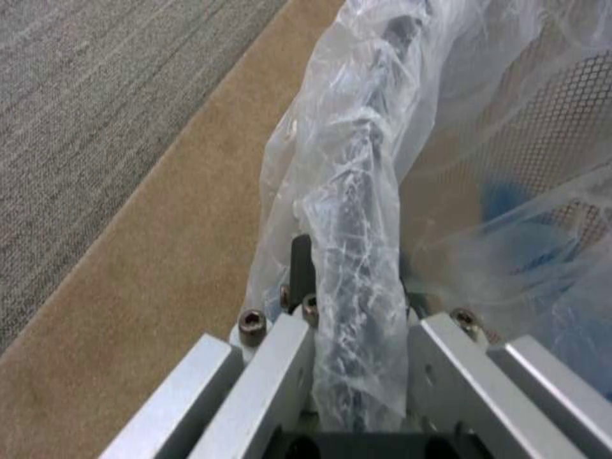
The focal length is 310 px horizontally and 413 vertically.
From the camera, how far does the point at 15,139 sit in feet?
1.47

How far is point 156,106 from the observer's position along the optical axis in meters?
0.54

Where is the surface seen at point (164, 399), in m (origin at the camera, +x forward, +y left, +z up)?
(0.068, 0.031, -0.028)

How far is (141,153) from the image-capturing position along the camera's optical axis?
1.648 feet

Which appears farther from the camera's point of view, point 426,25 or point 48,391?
point 48,391

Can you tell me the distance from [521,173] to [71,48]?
66.7cm

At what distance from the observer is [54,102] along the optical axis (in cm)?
48.5

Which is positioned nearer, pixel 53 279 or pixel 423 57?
pixel 423 57

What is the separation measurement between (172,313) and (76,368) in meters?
0.12

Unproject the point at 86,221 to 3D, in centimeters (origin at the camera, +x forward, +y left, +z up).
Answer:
(44.0, 31.5, 1.0)

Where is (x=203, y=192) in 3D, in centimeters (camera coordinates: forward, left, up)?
(50.9, 16.9, 4.7)

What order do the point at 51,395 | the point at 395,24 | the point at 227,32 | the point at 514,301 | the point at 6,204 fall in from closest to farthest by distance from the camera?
the point at 395,24
the point at 514,301
the point at 51,395
the point at 6,204
the point at 227,32

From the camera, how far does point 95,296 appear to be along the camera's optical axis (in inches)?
16.02

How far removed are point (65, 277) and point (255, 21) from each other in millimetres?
537

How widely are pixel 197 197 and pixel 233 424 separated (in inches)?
18.62

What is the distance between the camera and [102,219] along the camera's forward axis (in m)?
0.45

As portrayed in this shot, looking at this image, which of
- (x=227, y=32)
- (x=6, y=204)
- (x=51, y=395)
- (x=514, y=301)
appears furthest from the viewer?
(x=227, y=32)

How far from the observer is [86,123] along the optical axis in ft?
1.61

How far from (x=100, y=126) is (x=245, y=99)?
25.0 cm

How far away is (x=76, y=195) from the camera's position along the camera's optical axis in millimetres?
448

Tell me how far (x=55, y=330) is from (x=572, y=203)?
52.1 centimetres

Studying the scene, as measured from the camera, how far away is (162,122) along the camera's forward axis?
535 millimetres

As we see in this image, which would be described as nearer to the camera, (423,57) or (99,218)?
(423,57)
